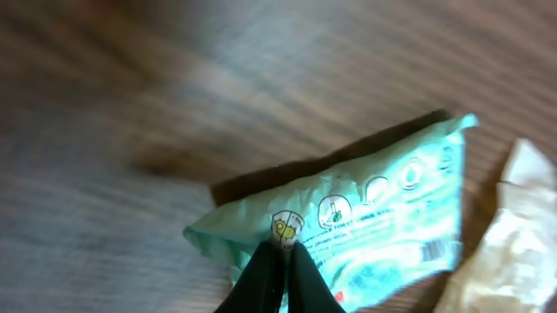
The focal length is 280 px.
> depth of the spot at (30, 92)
About 0.077 metres from the camera.
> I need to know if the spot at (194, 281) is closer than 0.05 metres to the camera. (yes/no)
No
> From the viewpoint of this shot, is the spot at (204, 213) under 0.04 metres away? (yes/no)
No
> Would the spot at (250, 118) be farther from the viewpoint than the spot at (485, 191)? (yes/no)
No
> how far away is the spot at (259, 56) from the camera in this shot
0.093 metres.
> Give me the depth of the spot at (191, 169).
0.100 metres, roughly.
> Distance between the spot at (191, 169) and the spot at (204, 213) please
0.019 metres
